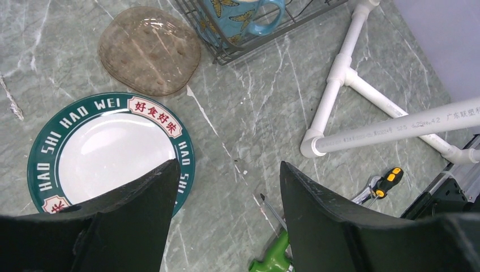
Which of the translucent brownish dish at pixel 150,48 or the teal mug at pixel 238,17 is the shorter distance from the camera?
The teal mug.

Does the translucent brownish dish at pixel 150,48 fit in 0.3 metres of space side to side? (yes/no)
Yes.

